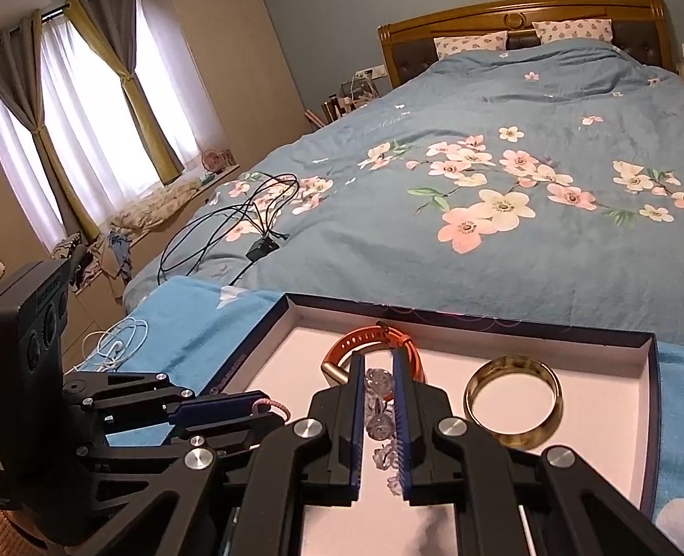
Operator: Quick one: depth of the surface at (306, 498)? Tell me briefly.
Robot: 0.07 meters.
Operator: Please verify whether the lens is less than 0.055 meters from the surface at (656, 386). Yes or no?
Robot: No
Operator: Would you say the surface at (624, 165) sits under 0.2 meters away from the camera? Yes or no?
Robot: No
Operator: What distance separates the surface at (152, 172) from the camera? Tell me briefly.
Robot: 2.27 meters or so.
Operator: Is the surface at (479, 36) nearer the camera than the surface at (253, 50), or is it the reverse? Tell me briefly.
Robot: The surface at (479, 36) is in front.
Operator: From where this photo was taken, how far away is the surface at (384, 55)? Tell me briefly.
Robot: 2.02 meters or so.
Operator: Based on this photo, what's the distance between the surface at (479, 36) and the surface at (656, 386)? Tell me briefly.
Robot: approx 2.04 meters
